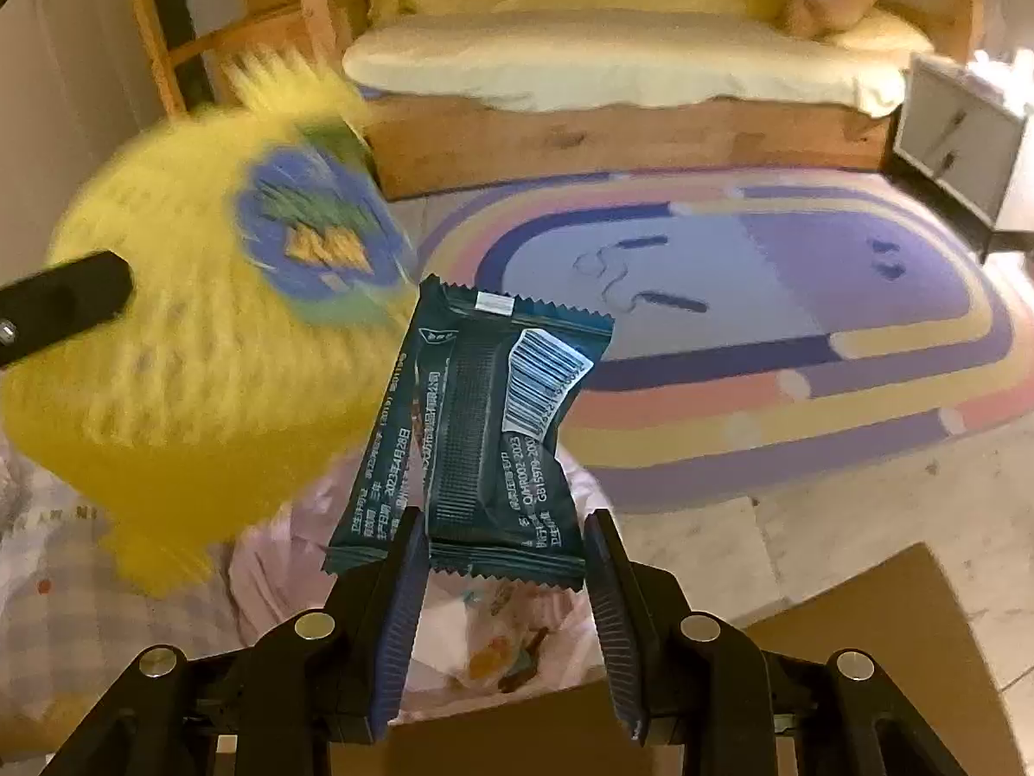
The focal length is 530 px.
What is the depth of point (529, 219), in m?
1.14
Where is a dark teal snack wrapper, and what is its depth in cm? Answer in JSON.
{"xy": [495, 370], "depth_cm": 12.1}
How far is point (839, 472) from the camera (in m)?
0.63
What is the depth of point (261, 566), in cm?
34.3
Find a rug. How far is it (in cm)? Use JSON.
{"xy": [802, 323], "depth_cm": 83.2}
